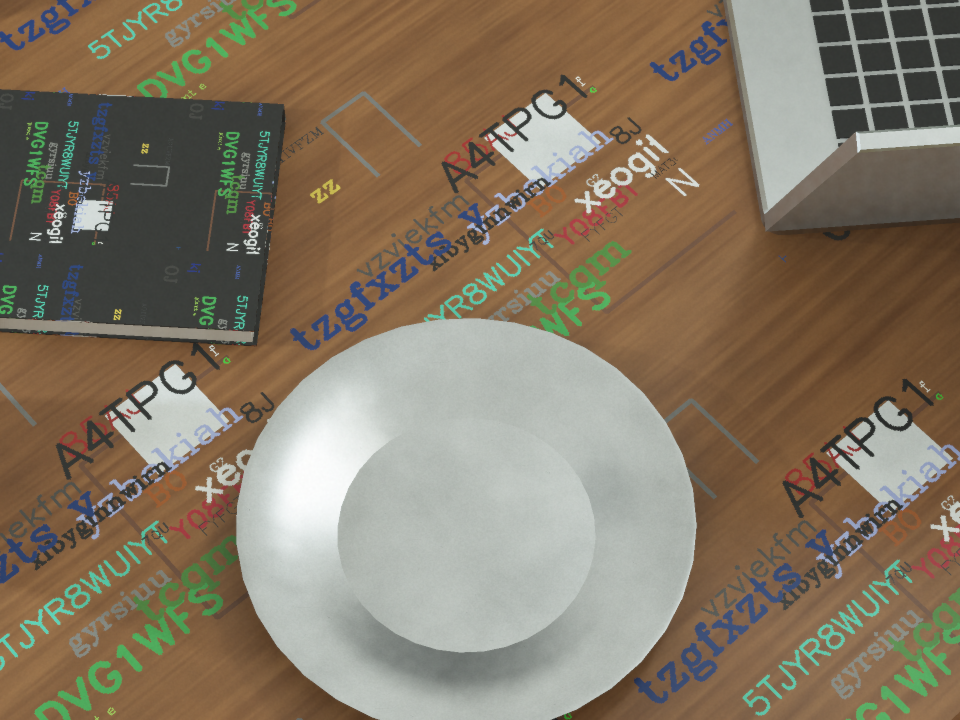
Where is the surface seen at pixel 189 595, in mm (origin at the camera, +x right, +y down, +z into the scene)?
(-125, 101, 966)

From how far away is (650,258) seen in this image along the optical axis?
1.050 meters

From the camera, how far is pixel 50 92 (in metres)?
1.079

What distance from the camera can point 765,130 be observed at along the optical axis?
1071 mm

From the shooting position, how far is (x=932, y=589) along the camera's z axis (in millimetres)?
968

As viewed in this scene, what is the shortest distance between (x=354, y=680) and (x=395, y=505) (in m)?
0.088

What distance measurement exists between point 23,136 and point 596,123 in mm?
273

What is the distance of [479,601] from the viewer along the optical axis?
96.0 centimetres

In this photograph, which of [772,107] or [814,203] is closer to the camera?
[814,203]

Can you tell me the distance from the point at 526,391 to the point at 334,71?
0.677ft

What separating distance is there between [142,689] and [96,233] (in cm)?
22.1

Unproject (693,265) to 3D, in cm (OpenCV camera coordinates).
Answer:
(9.9, -4.4, 104.8)

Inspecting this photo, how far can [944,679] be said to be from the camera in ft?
3.108

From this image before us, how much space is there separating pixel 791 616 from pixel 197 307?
299 millimetres

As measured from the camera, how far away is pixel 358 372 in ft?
3.284

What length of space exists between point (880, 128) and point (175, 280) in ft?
1.116

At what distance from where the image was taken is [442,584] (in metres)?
0.964

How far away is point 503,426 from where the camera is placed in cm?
100.2

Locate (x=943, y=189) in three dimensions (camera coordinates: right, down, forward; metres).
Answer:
(0.196, -0.072, 0.954)

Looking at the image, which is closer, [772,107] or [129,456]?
[129,456]

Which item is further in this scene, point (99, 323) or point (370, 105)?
point (370, 105)
